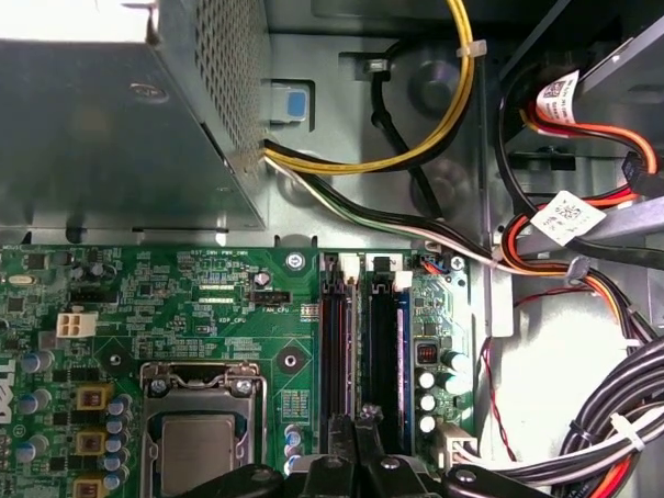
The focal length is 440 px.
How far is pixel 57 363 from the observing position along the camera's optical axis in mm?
183

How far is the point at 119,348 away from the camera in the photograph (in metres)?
0.185

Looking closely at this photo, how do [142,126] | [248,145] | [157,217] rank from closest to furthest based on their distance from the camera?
1. [142,126]
2. [248,145]
3. [157,217]

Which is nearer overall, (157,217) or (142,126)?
(142,126)

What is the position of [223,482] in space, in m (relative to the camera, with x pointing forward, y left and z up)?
(0.088, 0.022, -0.048)

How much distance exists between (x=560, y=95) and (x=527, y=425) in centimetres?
14.7

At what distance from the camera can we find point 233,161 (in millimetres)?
112

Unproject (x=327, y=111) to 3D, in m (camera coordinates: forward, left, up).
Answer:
(0.214, 0.002, 0.067)

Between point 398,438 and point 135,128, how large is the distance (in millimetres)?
150

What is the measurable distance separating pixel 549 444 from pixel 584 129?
0.485ft

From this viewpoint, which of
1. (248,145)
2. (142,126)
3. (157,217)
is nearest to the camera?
(142,126)

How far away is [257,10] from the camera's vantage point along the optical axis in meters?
0.163

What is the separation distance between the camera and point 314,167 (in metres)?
0.175

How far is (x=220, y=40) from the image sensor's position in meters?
0.094

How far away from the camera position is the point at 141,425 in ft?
0.584

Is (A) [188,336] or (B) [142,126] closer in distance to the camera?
(B) [142,126]

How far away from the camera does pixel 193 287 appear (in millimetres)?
190

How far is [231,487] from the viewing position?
0.283ft

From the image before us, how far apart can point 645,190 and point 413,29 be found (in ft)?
0.441

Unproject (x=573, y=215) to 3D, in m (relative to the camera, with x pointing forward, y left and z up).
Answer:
(0.124, -0.069, 0.010)

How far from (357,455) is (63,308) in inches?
5.80

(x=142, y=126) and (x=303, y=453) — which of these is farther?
(x=303, y=453)

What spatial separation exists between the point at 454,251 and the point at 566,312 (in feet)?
0.228
